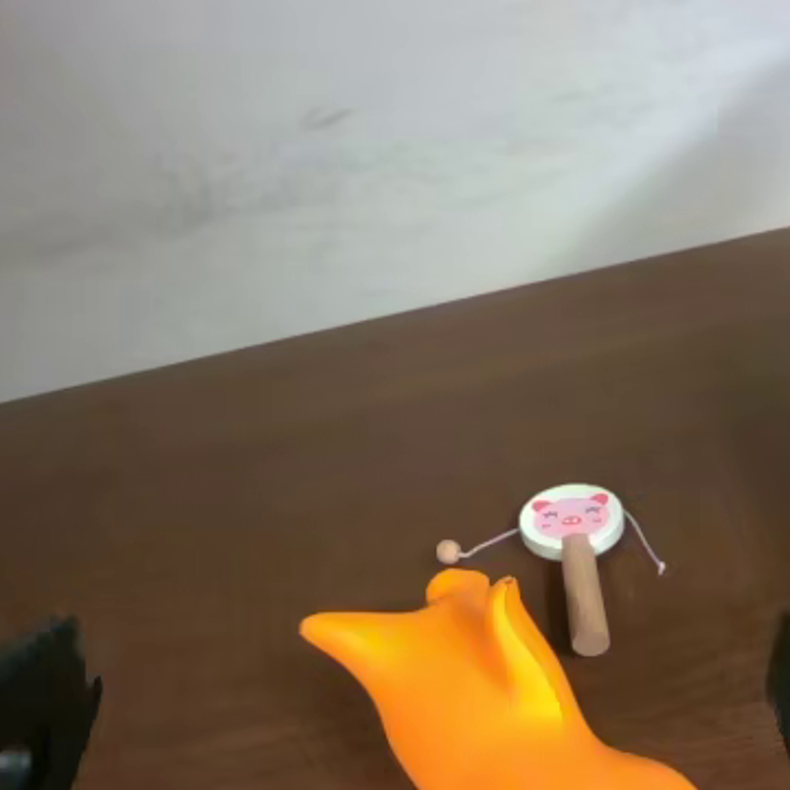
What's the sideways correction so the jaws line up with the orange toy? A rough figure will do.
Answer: right 5 mm
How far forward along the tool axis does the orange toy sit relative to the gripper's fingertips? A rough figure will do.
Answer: about 93 mm
